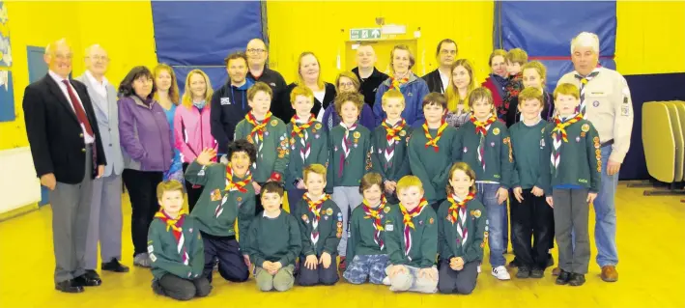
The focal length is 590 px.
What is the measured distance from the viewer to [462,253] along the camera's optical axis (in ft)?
11.9

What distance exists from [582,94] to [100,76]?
322cm

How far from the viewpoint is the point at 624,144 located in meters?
3.67

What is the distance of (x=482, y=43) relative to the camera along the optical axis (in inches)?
309

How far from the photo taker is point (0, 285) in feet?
12.7

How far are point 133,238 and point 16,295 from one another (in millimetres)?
834

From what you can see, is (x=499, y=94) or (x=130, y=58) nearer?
(x=499, y=94)

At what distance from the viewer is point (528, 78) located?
3965mm

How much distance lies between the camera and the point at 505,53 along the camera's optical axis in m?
4.45

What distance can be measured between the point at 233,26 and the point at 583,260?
557 cm

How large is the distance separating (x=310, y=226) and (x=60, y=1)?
221 inches

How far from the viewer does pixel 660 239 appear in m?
4.70

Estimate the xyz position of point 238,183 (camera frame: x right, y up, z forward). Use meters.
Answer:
(-0.68, -0.20, 3.84)

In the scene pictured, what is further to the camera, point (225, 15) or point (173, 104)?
point (225, 15)

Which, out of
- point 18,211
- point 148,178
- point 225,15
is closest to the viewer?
point 148,178

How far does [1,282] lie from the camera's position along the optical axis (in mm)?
3928

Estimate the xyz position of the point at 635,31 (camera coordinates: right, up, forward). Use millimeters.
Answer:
(3955, 1658, 7926)

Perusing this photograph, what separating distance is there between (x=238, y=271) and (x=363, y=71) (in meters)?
1.73

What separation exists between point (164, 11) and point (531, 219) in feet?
19.0

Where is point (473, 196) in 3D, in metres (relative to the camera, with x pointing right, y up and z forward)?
(0.82, -0.27, 3.67)

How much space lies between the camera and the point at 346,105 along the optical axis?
3.86 meters

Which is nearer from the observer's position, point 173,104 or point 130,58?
point 173,104

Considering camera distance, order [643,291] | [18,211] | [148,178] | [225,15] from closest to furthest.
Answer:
[643,291], [148,178], [18,211], [225,15]
